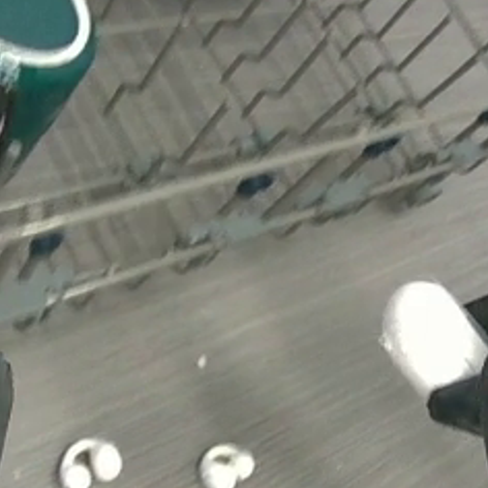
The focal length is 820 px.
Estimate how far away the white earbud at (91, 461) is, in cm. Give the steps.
Real span ≈ 2.7 cm
Edge pixels: (59, 476), (116, 451)
Span in pixels = sqrt((116 - 59)^2 + (476 - 451)^2) = 62 px
Depth = focal length * real span / span in pixels = 820 * 2.7 / 62 = 35.7 cm
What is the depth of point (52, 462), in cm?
36.9
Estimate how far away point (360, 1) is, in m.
0.631
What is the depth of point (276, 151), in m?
0.519
